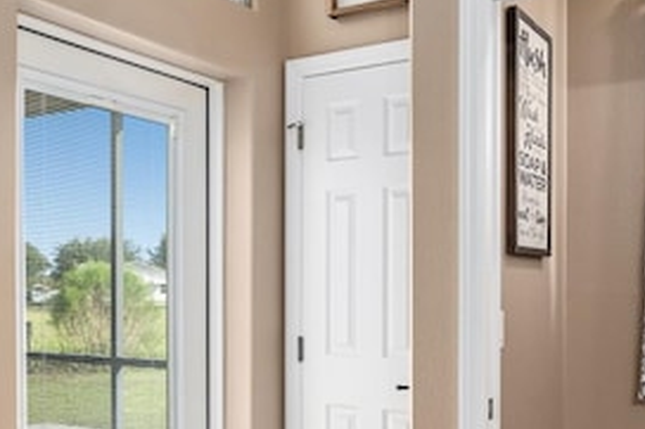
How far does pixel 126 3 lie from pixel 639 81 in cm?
186

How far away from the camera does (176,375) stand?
2770mm

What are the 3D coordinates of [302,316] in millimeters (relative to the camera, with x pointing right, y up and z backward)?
(-66, -407, -2905)

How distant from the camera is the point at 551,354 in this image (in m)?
2.73

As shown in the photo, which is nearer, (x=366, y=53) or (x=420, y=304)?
(x=420, y=304)

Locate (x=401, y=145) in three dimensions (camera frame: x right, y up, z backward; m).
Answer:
(0.30, 0.25, -2.69)

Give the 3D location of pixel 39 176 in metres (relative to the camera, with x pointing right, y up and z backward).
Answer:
(-0.83, 0.10, -2.47)

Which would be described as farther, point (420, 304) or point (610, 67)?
point (610, 67)

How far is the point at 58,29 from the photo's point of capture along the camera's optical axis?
8.03 ft

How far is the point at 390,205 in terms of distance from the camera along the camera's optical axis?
269 cm

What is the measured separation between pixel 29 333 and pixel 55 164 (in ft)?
1.73

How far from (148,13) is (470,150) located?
47.0 inches

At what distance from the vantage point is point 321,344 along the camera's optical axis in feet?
9.32

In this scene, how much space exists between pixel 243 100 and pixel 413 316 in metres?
1.22

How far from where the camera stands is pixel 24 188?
2422mm

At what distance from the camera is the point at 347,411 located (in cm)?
275

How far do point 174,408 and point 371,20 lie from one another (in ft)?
5.28

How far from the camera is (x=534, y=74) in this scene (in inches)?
103

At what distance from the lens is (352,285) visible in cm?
277

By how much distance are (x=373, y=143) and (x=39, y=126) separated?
1066mm

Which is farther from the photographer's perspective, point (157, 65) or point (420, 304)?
point (157, 65)
